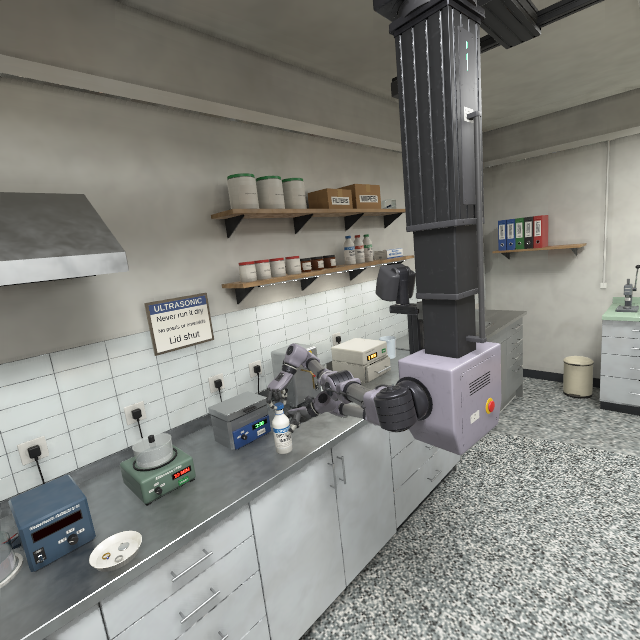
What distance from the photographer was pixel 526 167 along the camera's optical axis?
395.7 centimetres

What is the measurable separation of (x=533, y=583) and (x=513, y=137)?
4.009m

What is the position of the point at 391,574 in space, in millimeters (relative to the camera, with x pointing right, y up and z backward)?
(379, -1348, -1983)

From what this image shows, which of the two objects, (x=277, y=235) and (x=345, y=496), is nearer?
(x=345, y=496)

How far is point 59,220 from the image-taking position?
1.154 meters

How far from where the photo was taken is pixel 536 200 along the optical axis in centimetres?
395.6

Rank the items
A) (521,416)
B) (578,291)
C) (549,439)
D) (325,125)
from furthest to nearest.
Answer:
(578,291), (521,416), (549,439), (325,125)

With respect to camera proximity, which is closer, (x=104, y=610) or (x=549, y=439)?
(x=104, y=610)

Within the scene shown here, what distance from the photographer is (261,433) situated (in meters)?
1.722

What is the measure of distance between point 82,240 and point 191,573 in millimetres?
1108

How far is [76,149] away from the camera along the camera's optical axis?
145.6 centimetres

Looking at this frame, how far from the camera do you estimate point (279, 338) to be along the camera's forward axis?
2.237 meters

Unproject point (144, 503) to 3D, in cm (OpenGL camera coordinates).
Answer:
(-61.9, -64.7, -132.0)

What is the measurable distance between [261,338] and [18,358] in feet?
3.577

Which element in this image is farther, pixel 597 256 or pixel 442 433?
pixel 597 256

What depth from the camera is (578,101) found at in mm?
3450

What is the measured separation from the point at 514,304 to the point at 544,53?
258.0 centimetres

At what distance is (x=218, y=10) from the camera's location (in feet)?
5.421

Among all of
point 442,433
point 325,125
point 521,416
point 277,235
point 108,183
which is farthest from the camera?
point 521,416

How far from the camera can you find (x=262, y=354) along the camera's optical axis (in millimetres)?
2152

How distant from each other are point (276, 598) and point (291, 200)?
1.859 metres

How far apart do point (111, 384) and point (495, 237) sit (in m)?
4.167

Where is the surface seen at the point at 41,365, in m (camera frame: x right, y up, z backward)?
(-1.048, -0.171, -1.409)
